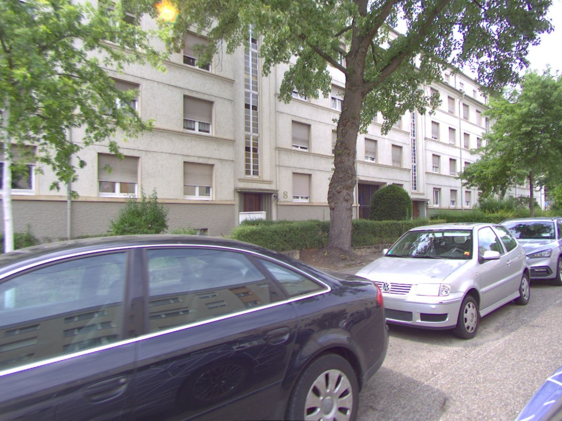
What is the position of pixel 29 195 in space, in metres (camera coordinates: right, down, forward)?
(-8.67, -0.48, 11.94)

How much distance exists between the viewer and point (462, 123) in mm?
35802

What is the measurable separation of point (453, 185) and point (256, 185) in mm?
23899

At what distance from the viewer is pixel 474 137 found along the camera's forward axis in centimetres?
3792

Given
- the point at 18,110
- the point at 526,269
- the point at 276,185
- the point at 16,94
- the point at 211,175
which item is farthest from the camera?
the point at 276,185

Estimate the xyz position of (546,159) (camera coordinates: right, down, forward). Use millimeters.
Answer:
(15958, -2966, 21069)

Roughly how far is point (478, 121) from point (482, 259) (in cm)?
3984

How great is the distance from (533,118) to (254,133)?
1619cm

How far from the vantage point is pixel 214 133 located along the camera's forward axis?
1700cm

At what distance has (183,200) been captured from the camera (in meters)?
15.8

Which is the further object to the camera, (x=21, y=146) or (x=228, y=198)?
(x=228, y=198)

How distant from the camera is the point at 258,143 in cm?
1923

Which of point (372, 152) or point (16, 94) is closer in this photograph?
point (16, 94)

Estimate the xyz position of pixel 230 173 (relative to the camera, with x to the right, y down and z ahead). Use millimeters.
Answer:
(-2547, -1775, 17487)

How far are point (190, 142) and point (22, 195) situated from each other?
6.79m

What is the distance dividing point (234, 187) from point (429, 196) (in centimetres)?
2048

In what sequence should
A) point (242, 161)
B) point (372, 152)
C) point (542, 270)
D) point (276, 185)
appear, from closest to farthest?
point (542, 270), point (242, 161), point (276, 185), point (372, 152)

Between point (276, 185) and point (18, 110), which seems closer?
point (18, 110)

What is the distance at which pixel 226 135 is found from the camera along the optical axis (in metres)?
17.4

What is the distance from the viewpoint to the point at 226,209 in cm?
1727

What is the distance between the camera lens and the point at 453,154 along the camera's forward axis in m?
34.3

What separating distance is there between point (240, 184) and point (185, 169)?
3.02 m

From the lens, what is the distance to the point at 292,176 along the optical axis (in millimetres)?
20251
